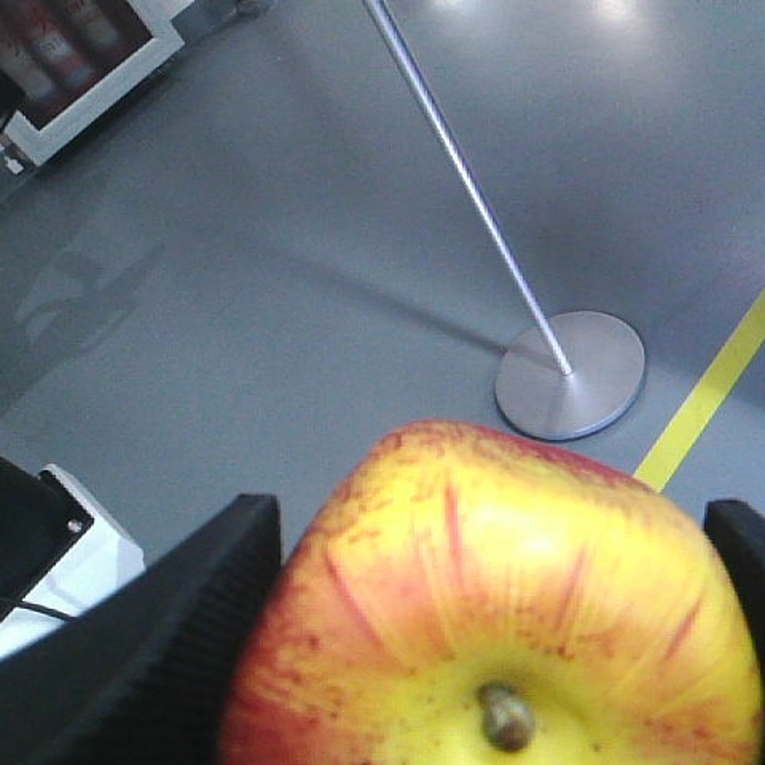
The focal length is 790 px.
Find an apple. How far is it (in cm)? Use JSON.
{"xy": [491, 598], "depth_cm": 8.7}
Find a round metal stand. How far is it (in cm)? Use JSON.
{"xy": [566, 386], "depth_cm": 140.8}
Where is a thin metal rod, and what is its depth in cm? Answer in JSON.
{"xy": [474, 187], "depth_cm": 113.1}
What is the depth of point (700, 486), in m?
1.232
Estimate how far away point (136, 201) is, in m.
2.565
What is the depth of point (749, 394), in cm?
130.4
